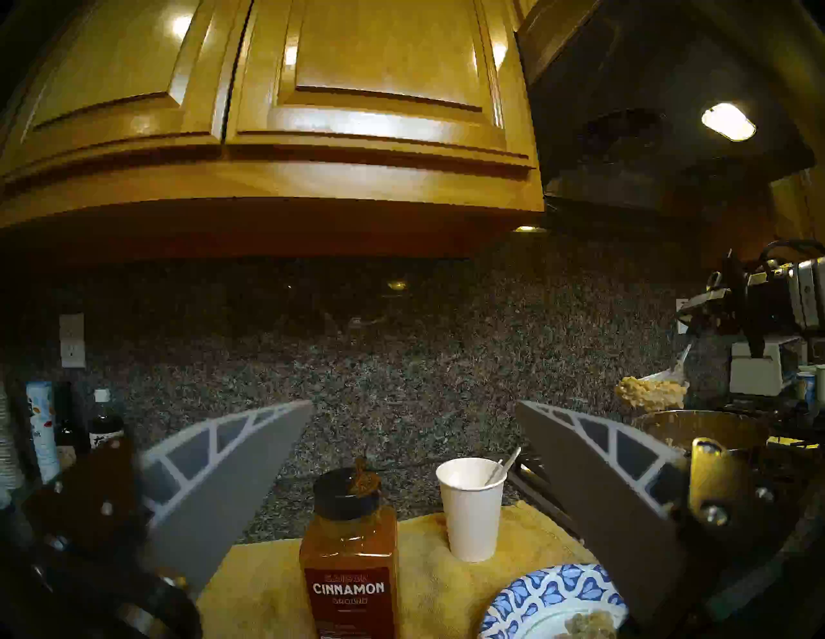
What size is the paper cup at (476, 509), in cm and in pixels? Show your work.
Real size ≈ 12.7 cm
Opposite edges: (467, 457), (486, 559)
Apparent size = sqrt((486 - 467)^2 + (559 - 457)^2) = 104 px
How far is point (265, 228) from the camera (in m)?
0.468
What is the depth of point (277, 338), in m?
0.612
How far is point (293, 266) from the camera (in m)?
0.626
